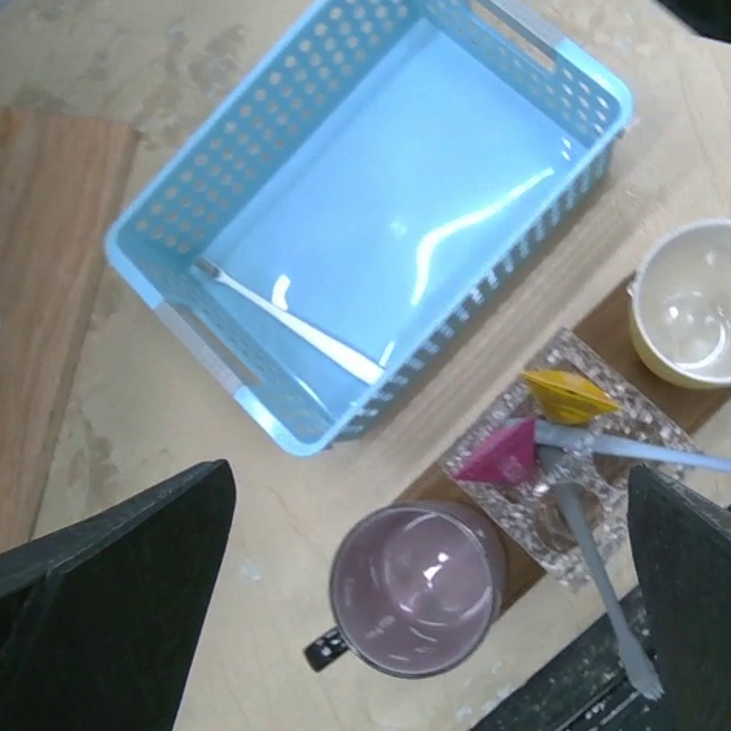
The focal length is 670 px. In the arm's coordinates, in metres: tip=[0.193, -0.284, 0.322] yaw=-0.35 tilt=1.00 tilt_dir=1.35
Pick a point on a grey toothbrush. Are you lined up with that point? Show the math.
Grey toothbrush: at (637, 663)
Going straight down, the gripper lands at: (514, 473)
Offset right in the image ≈ 0.055 m
Offset up in the image ≈ -0.079 m
Image right, in the arm's axes = (cos(yaw), sin(yaw)) = (cos(-0.35), sin(-0.35)) = (0.939, -0.343)
Image up, in the arm's axes = (-sin(yaw), cos(yaw)) = (0.343, 0.939)
Move = offset right · image right + offset up · image up = 0.055 · (0.939, -0.343) + (-0.079) · (0.343, 0.939) = (0.025, -0.093) m
New position = tip + move = (0.193, -0.284) + (0.025, -0.093) = (0.218, -0.377) m
Distance to move = √(0.025² + (-0.093)²) = 0.096 m
Lined up (within 0.02 m)? 0.096 ≥ 0.02, so no
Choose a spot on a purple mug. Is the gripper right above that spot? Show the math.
Purple mug: at (418, 571)
Going straight down, the gripper lands at: (514, 473)
Offset right in the image ≈ -0.073 m
Offset up in the image ≈ -0.064 m
Image right, in the arm's axes = (cos(yaw), sin(yaw)) = (cos(-0.35), sin(-0.35)) = (0.939, -0.343)
Image up, in the arm's axes = (-sin(yaw), cos(yaw)) = (0.343, 0.939)
Move = offset right · image right + offset up · image up = -0.073 · (0.939, -0.343) + (-0.064) · (0.343, 0.939) = (-0.090, -0.035) m
New position = tip + move = (0.193, -0.284) + (-0.090, -0.035) = (0.103, -0.319) m
Distance to move = √((-0.090)² + (-0.035)²) = 0.097 m
Lined up (within 0.02 m)? 0.097 ≥ 0.02, so no
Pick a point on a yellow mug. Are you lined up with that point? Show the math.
Yellow mug: at (724, 297)
Going straight down, the gripper lands at: (514, 473)
Offset right in the image ≈ 0.115 m
Offset up in the image ≈ 0.102 m
Image right, in the arm's axes = (cos(yaw), sin(yaw)) = (cos(-0.35), sin(-0.35)) = (0.939, -0.343)
Image up, in the arm's axes = (-sin(yaw), cos(yaw)) = (0.343, 0.939)
Move = offset right · image right + offset up · image up = 0.115 · (0.939, -0.343) + 0.102 · (0.343, 0.939) = (0.143, 0.056) m
New position = tip + move = (0.193, -0.284) + (0.143, 0.056) = (0.336, -0.228) m
Distance to move = √(0.143² + 0.056²) = 0.154 m
Lined up (within 0.02 m)? 0.154 ≥ 0.02, so no
